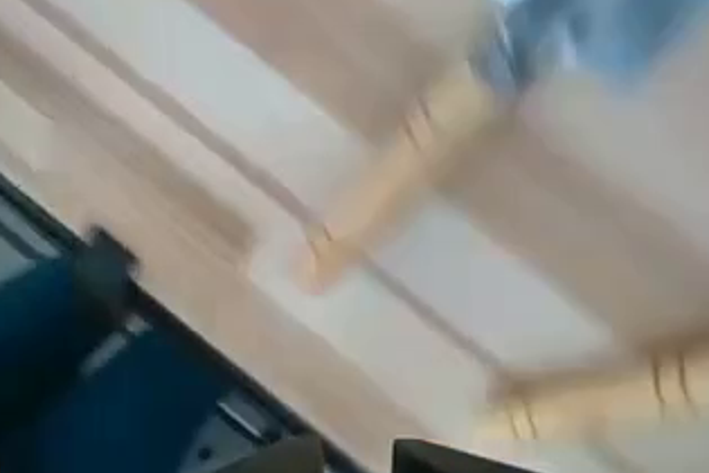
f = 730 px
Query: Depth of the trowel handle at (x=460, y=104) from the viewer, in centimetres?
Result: Looks like 19.5 centimetres.
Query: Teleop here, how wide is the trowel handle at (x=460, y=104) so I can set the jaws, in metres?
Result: The trowel handle at (x=460, y=104): about 0.017 metres.
